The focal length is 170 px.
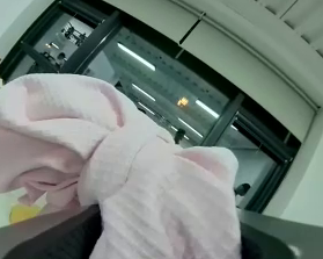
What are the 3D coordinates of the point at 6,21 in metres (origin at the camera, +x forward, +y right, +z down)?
(1.423, -1.830, -1.269)

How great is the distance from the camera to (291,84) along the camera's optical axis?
66.35 inches

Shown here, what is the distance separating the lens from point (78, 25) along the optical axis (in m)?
2.012

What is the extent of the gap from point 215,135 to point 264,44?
107.8 centimetres

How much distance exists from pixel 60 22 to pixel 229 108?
2.451 m

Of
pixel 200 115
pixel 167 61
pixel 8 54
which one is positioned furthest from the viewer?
pixel 200 115

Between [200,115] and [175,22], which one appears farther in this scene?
[200,115]

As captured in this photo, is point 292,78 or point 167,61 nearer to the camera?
point 292,78

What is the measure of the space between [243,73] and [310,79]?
72.9 cm

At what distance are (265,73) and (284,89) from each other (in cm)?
28.4

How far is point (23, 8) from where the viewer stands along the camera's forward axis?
4.742 feet

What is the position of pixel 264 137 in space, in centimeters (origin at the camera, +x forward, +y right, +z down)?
(170.0, 108.5, 9.1)

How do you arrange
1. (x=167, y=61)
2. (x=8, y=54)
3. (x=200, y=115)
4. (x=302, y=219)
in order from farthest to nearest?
(x=200, y=115), (x=167, y=61), (x=8, y=54), (x=302, y=219)

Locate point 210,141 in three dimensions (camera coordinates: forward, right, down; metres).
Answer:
(1.672, 0.474, 0.114)

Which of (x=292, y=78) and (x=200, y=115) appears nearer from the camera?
(x=292, y=78)

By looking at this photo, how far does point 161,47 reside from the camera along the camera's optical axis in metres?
1.974

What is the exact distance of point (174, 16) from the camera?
1.712 m

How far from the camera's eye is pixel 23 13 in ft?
4.858

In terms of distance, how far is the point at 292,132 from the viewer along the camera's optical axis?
5.451 ft

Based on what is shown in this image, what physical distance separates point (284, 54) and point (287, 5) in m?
0.484

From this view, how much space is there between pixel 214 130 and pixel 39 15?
2.539m

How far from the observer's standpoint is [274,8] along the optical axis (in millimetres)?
1387

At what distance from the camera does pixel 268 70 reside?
1.711 m
